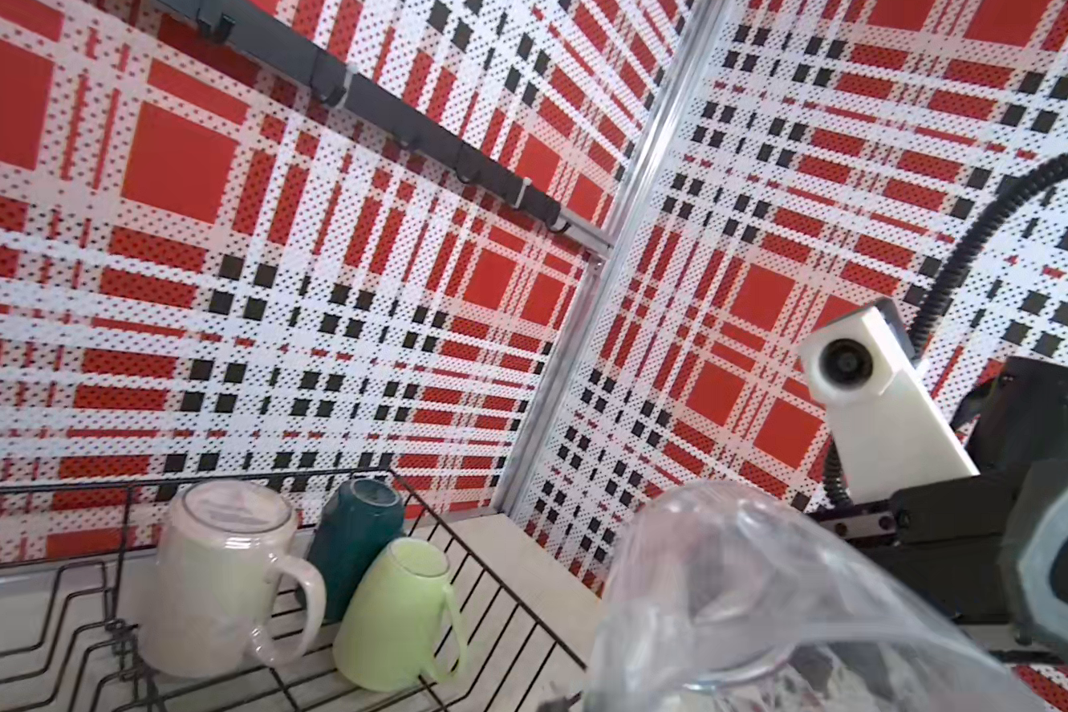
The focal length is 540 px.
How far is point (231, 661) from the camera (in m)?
0.414
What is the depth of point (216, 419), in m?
0.563
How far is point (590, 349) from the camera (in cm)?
90.8
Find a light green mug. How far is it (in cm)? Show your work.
Position in the image: (385, 644)
Edge pixels: (384, 549), (406, 686)
Size in pixels = sqrt((406 - 384)^2 + (686 - 549)^2) = 139 px
Physical size ≈ 11.8 cm
Distance from the camera = focal length * physical size / size in pixels = 540 * 11.8 / 139 = 45.8 cm
